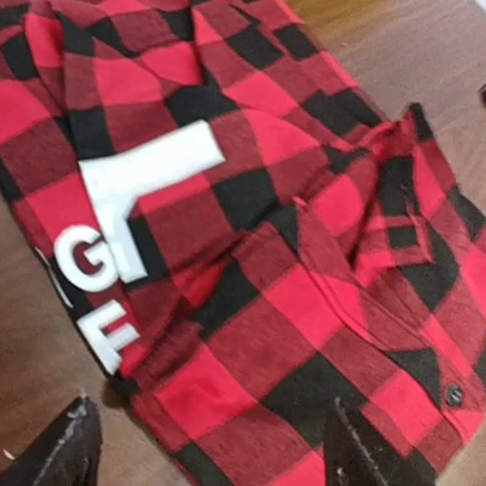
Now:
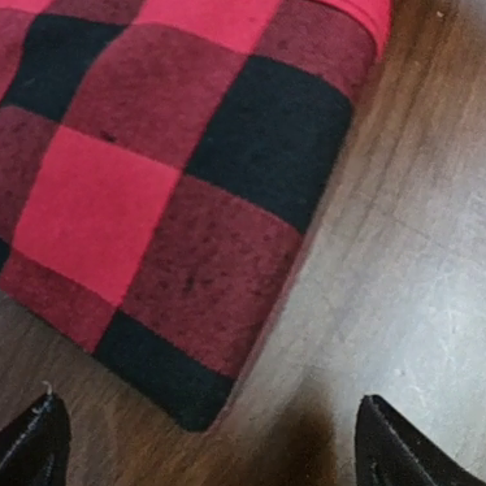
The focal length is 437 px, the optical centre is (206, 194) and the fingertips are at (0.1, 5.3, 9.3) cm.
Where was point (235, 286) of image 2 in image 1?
out of view
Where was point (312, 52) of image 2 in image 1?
[438, 455]
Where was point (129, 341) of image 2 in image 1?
out of view
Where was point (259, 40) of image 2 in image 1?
[421, 441]
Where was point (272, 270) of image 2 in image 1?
out of view
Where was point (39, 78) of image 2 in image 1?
[303, 402]
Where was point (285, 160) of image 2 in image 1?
out of view
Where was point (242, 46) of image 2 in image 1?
[413, 441]
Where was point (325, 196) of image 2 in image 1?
out of view
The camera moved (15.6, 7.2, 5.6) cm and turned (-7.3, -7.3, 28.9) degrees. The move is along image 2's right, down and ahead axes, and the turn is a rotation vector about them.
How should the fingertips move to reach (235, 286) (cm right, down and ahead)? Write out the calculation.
In image 1: out of view, so can't triangulate
Depth ≈ 10.1 cm
Right of the camera = (x - centre x) * depth / focal length = (235 - 206) * 10.1 / 437 = 0.7 cm
Down from the camera = (y - centre y) * depth / focal length = (286 - 194) * 10.1 / 437 = 2.1 cm
From the fingertips = (right, down, depth) - fingertips = (0.7, 2.1, 10.1) - (0.1, 5.3, 9.3) = (0.6, -3.2, 0.8) cm
Would the fingertips close on that exact spot? no
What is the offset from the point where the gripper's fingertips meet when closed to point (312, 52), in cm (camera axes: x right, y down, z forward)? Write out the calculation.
In image 1: (438, 455)
Lens distortion: too large to triangulate
Depth ≈ 11.2 cm
Right of the camera ≈ 2.9 cm
Down from the camera ≈ -3.9 cm
From the fingertips = (right, down, depth) - fingertips = (2.9, -3.9, 11.2) - (0.1, 5.3, 9.3) = (2.8, -9.2, 1.9) cm
Would the fingertips close on that exact spot? no
